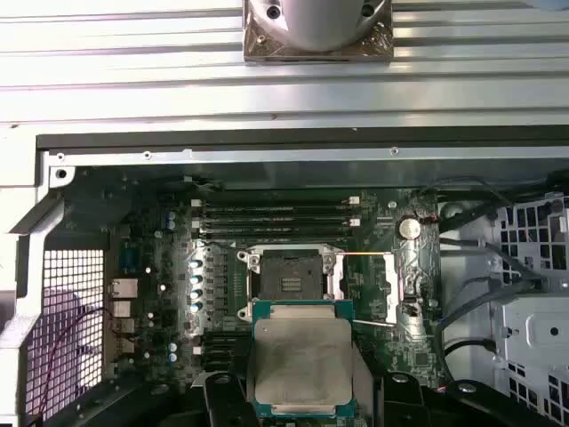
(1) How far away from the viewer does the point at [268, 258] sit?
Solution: Close to 33.6 cm.
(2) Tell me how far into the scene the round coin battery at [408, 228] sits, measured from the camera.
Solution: 33.4 cm from the camera.
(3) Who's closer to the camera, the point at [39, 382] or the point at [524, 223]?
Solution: The point at [39, 382], by the look of it.
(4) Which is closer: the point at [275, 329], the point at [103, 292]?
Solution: The point at [275, 329], it seems.
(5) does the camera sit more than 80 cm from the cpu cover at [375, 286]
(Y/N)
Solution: N
